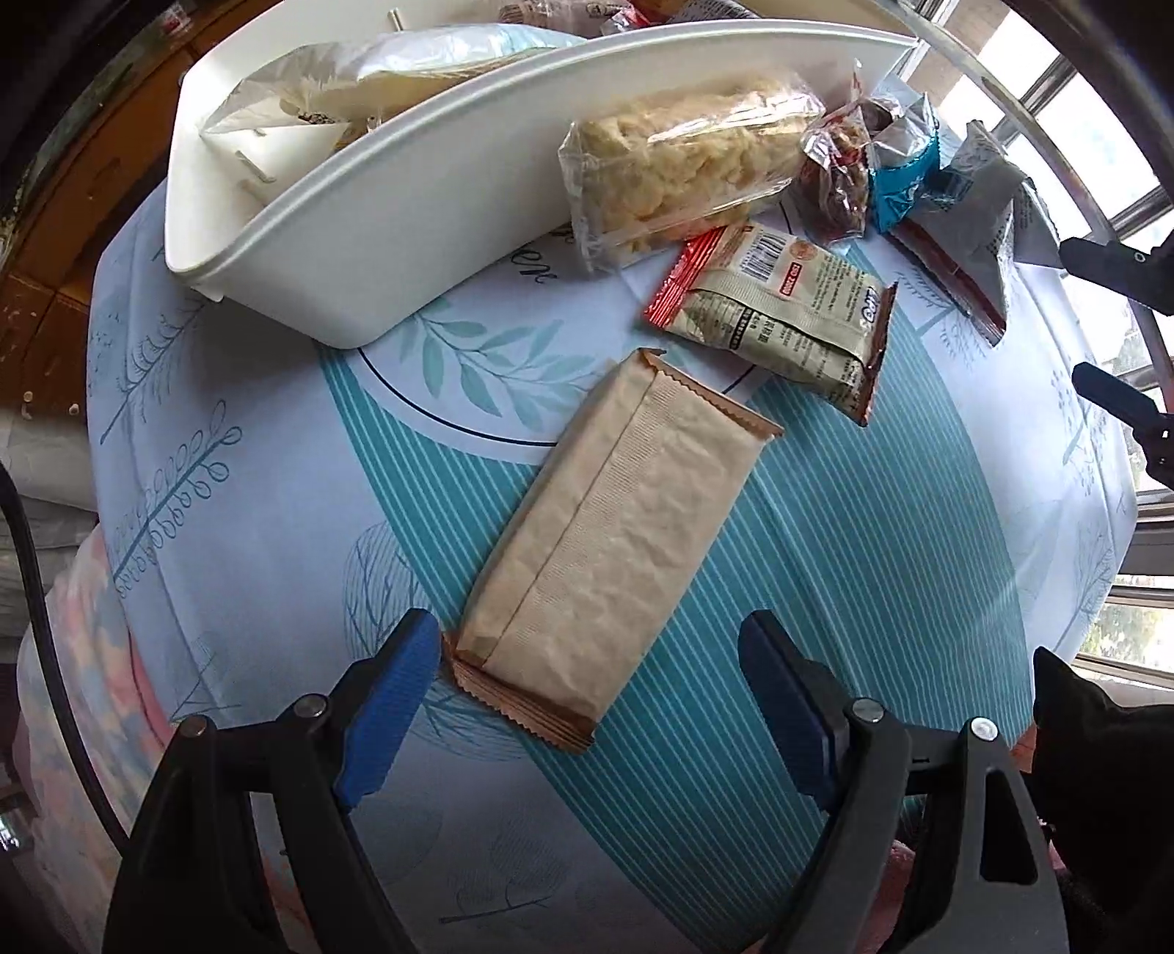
Estimate where the tan packet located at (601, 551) is relative to the camera in 3D, returning x, y, z in cm with axes x right, y down, z forward.
(0.5, 1.6, 13.4)
